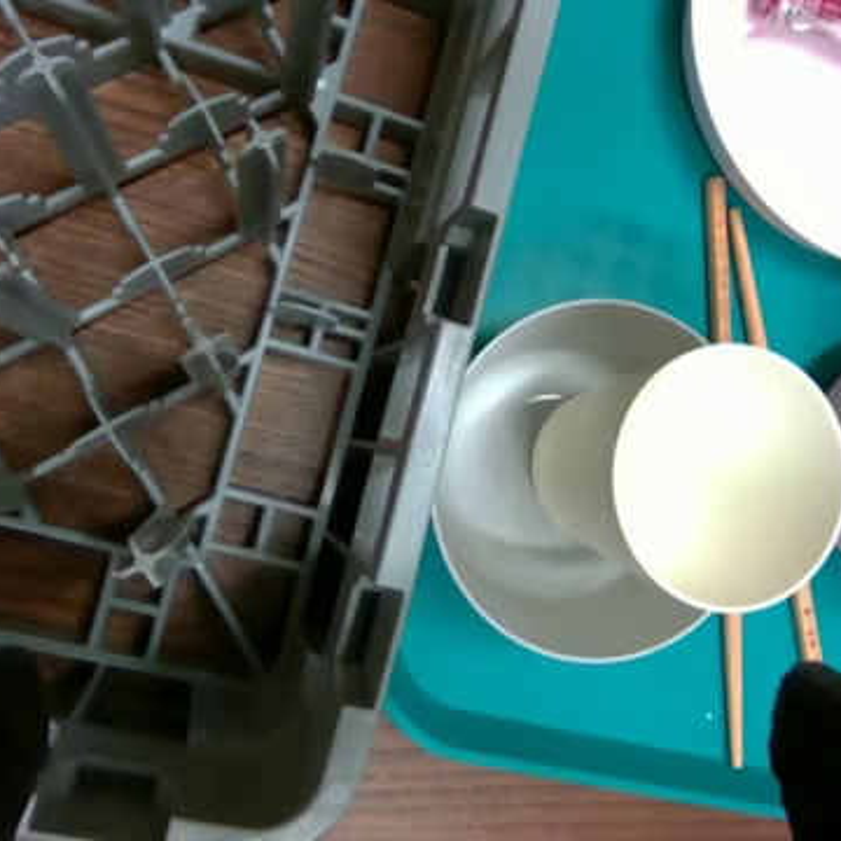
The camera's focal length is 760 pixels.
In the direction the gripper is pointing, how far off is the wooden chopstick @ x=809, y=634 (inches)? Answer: 6.9
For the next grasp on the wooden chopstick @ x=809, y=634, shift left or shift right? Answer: right
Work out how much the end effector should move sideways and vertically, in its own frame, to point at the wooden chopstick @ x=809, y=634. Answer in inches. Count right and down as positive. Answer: [6.5, 5.8]
